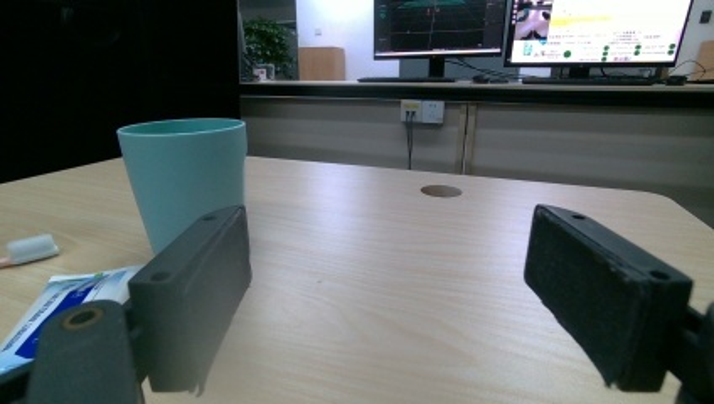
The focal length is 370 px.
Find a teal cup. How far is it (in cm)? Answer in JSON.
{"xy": [184, 154], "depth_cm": 23.1}
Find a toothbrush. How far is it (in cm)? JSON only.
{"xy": [31, 248], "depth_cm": 28.1}
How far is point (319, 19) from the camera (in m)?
3.236
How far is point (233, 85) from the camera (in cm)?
140.9
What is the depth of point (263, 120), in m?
1.689
